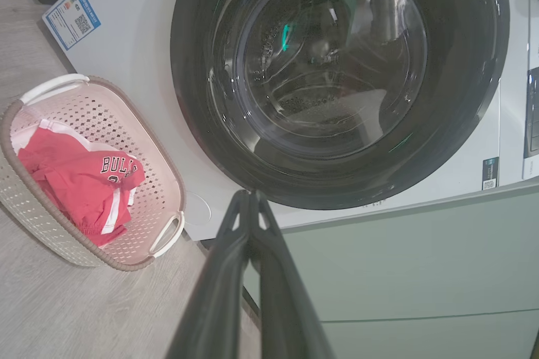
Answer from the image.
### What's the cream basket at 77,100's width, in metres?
0.294 m.

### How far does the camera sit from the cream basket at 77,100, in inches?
16.9 in.

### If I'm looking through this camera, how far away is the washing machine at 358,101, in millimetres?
433 mm.

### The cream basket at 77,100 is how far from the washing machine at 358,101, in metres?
0.488 m.

